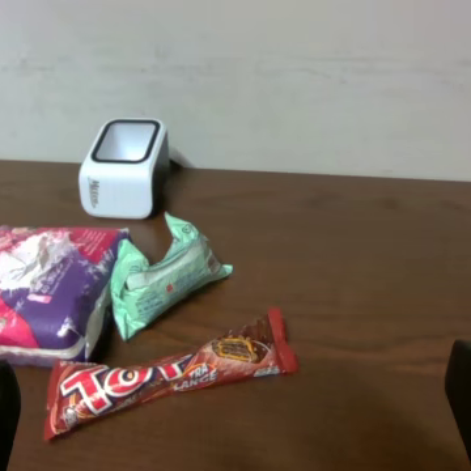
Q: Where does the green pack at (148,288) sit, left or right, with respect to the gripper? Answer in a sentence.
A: Relative to the gripper, the green pack at (148,288) is on the left.
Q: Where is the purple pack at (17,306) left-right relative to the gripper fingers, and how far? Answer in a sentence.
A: Compared with the fingertips, the purple pack at (17,306) sits off to the side by 5.5 in left.
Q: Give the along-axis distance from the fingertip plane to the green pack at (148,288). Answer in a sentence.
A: The fingertips would draw even with the green pack at (148,288) after a forward move of 8.2 in.
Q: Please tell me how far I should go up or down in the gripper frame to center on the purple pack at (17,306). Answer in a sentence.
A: The up/down move of the end effector in its own frame that lines it up with the purple pack at (17,306) is 3.7 in down.
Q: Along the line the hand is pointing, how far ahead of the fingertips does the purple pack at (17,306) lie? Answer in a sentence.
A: Along the tool axis, the purple pack at (17,306) sits beyond the tool tip by 6.6 in.
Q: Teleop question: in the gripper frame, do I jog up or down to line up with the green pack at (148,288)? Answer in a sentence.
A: In gripper coordinates, pointing straight at the green pack at (148,288) requires the gripper to move down.
